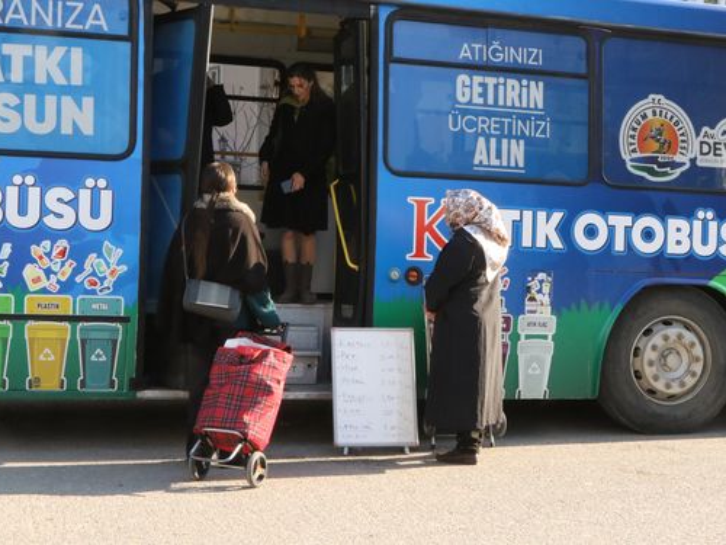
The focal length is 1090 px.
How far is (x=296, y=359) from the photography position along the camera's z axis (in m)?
7.61

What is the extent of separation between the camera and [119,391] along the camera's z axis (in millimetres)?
6912

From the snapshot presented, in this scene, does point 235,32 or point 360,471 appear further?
point 235,32

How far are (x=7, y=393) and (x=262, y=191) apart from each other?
11.0ft

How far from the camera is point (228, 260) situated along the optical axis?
6.50 metres

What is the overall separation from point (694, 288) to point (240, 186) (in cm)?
385

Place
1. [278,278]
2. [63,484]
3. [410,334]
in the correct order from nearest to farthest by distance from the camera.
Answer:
[63,484], [410,334], [278,278]

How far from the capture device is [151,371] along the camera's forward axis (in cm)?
722

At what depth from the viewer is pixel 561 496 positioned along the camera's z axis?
20.2ft

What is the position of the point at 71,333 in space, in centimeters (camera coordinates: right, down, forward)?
(-182, 38, 677)

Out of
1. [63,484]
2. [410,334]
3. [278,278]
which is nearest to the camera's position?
[63,484]

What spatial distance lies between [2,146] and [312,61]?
10.9ft

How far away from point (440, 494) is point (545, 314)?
2035 mm

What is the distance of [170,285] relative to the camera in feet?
21.8

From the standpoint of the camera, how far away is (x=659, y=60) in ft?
26.4

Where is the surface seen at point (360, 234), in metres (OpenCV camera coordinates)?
(-0.02, -0.26, 7.44)

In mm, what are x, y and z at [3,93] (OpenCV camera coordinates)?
(-2228, -1107, 6686)

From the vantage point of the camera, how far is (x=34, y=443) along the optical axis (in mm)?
7218

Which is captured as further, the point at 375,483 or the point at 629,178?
the point at 629,178

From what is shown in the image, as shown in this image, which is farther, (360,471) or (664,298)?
(664,298)

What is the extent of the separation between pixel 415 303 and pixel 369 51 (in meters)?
1.75

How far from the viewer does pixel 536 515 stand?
18.7 feet

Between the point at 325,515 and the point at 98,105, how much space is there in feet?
9.93
